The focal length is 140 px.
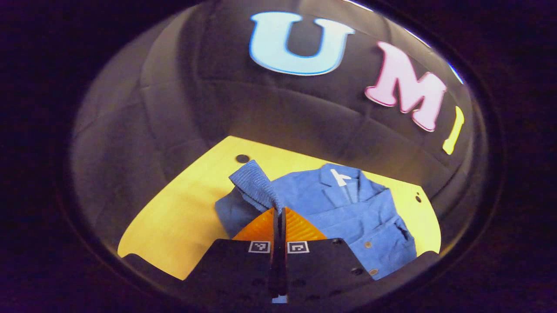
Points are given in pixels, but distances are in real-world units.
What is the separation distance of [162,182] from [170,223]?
43.8 cm

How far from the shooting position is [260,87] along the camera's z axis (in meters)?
0.40

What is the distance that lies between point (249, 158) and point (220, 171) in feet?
0.36

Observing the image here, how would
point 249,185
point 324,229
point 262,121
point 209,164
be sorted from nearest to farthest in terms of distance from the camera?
point 249,185
point 324,229
point 209,164
point 262,121

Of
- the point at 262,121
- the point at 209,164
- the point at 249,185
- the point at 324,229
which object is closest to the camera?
the point at 249,185

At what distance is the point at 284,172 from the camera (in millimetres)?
420

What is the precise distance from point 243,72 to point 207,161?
35.5 cm

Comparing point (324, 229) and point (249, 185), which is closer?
point (249, 185)

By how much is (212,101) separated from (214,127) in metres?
0.14

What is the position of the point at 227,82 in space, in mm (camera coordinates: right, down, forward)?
(-185, -315, 408)

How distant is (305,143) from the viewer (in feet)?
1.68

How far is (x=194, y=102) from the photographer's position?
49.0 centimetres

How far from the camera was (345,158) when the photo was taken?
504 mm

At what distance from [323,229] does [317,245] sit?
0.802 feet

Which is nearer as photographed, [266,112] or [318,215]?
[318,215]

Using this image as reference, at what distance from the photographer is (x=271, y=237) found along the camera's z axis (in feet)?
0.29

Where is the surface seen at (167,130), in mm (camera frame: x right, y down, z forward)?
(-510, -149, 476)

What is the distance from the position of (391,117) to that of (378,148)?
14.8 cm

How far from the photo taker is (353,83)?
1.016 ft

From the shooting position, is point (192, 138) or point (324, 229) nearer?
point (324, 229)

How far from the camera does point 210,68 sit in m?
0.38

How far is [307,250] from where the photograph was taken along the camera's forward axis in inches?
2.60

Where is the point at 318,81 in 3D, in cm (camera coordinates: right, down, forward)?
(11.8, -26.1, 34.3)
